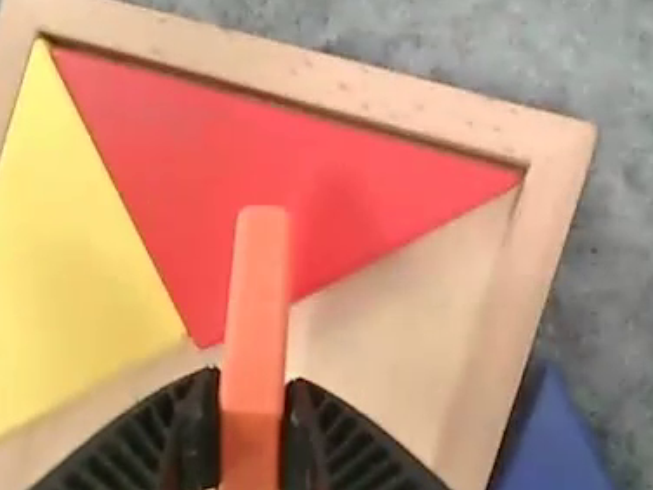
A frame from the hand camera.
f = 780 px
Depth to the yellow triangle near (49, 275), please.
It's about 15.5 centimeters away.
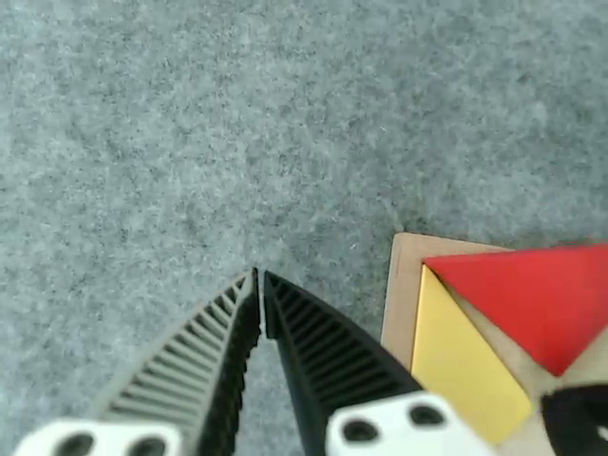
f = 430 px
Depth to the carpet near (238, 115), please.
It's about 17.6 centimeters away.
